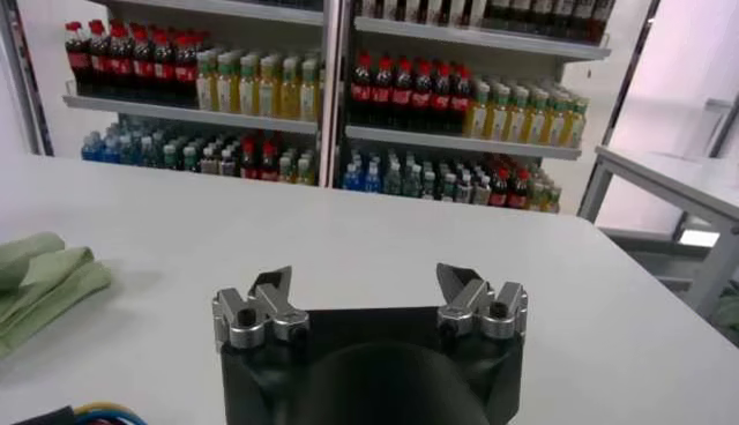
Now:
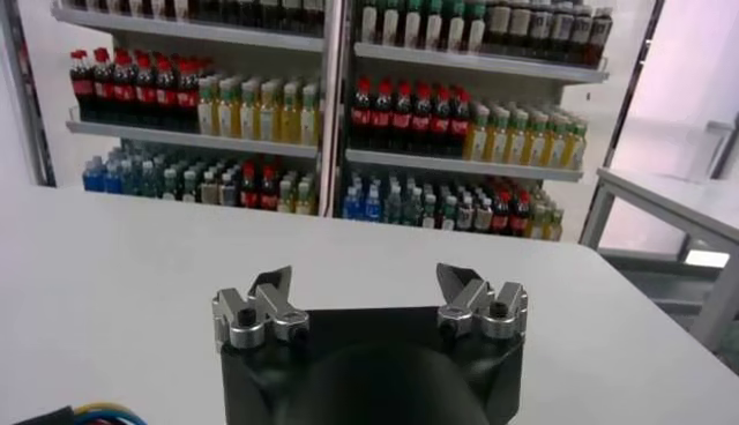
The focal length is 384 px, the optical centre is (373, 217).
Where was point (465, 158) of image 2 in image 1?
[465, 136]
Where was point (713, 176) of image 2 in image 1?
[711, 154]
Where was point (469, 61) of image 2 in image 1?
[470, 37]
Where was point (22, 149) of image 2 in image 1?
[18, 124]
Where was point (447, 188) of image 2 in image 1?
[446, 166]
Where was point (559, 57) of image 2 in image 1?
[561, 33]
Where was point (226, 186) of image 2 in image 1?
[226, 162]
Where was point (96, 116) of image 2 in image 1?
[93, 90]
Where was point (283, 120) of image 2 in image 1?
[282, 96]
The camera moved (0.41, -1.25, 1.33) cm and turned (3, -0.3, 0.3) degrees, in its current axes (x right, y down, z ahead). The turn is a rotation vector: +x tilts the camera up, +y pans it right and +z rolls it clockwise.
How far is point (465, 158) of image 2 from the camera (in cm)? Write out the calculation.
In image 1: (465, 136)
Lens distortion: small
Corrected for the turn = (465, 136) rotated by (-3, 0.3, -0.3) degrees = (466, 156)
Parallax in y = 156 - 158 = -2 px, too small to triangulate
Estimated depth ~ 139.9 cm
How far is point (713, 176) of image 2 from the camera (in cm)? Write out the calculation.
In image 1: (711, 154)
Lens distortion: small
Corrected for the turn = (711, 154) rotated by (-3, 0.3, -0.3) degrees = (712, 172)
Parallax in y = 172 - 176 = -4 px, too small to triangulate
Estimated depth ~ 199.5 cm
